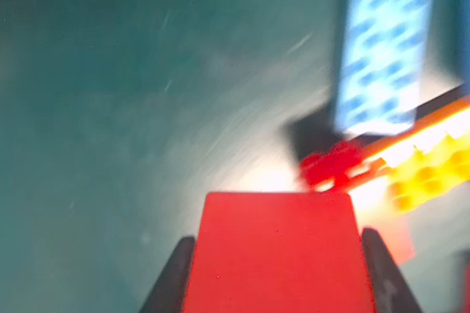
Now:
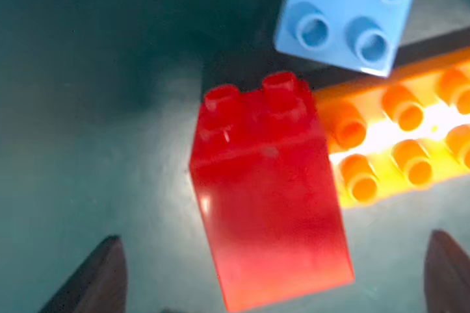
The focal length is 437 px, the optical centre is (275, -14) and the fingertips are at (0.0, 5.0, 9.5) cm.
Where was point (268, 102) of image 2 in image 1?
[337, 161]
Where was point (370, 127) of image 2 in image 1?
[402, 164]
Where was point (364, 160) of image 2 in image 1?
[401, 185]
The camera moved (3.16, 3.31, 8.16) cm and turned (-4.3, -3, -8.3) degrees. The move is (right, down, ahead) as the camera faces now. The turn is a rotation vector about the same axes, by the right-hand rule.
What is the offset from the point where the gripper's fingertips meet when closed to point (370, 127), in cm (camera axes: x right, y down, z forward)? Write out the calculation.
Match in image 1: (402, 164)
Lens distortion: small
Without the rotation = (402, 164) rotated by (4.3, 3, 8.3) degrees = (399, 147)
Parallax in x = 399 − 370 = 29 px
Pixels from centre = 399 − 275 = 124 px
Depth = (focal length × move right − pixels from centre × move ahead) ÷ parallax = (437 × 3.16 − 124 × 8.16) ÷ 29 = (1380.92 − 1011.84) ÷ 29 = 369.08 ÷ 29 = 12.7 cm
Right of the camera ≈ 2.8 cm
Down from the camera ≈ 3.9 cm
Offset = (right, down, depth) − fingertips = (2.8, 3.9, 12.7) − (0.0, 5.0, 9.5) = (2.8, -1.1, 3.2) cm
Is that point where the fingertips would close? no
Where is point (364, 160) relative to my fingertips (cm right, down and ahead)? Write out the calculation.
Match in image 1: (401, 185)
Lens distortion: small, but non-square pixels can throw off triangulation
Estimated depth ≈ 12.3 cm
Right of the camera ≈ 2.5 cm
Down from the camera ≈ 4.6 cm
Offset = (right, down, depth) − fingertips = (2.5, 4.6, 12.3) − (0.0, 5.0, 9.5) = (2.5, -0.4, 2.8) cm
Is that point where the fingertips would close? no
